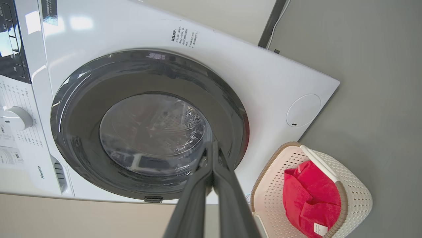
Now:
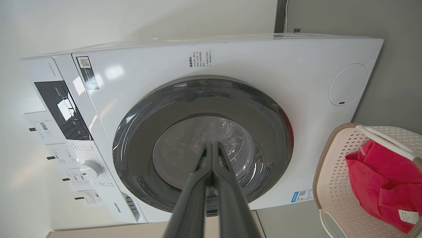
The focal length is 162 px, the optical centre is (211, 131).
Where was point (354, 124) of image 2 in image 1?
[299, 144]
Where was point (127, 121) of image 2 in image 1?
[79, 75]
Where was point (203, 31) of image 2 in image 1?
[194, 16]
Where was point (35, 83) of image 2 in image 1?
out of view
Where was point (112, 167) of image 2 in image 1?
[47, 123]
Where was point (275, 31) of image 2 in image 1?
[259, 44]
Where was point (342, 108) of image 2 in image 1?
[293, 129]
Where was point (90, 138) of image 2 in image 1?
[28, 81]
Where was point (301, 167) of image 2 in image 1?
[246, 172]
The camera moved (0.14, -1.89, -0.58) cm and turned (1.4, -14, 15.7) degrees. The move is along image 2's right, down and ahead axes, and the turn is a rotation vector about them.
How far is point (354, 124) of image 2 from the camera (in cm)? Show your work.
Match in image 1: (299, 144)
Lens distortion: too large to triangulate
Depth by eye: about 35.6 cm
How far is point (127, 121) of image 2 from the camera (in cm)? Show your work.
Match in image 1: (79, 75)
Lens distortion: small
With the camera's turn undone = (79, 75) rotated by (-1.4, 14, -15.7) degrees = (127, 114)
Parallax in y = 114 - 121 = -7 px, too small to triangulate
Depth by eye: about 37.6 cm
